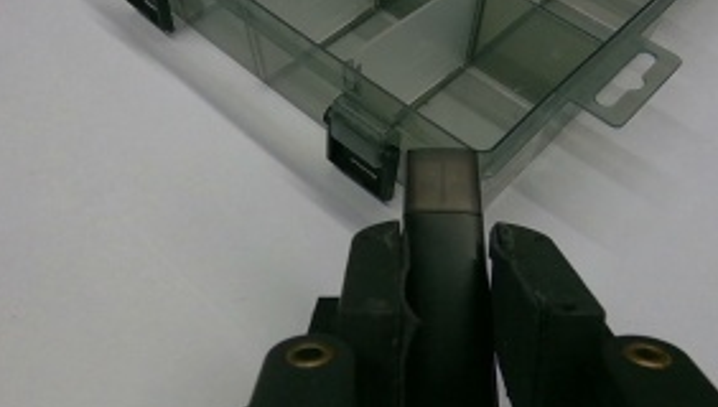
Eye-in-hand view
The range from the camera to the thin dark divider strip at pixel (446, 314) is eighty-four millimetres.
From the surface at (485, 49) to the thin dark divider strip at pixel (446, 314) it is one hundred fifty-one millimetres.
The surface at (619, 390) appears at a camera distance of fifty-eight millimetres.
Relative to the camera, the surface at (184, 235) sits at a depth of one hundred eighty-one millimetres.
In this image, the surface at (250, 179) is behind the surface at (434, 359) by roughly one hundred eleven millimetres.
The surface at (584, 207) is at a depth of one hundred eighty-four millimetres.
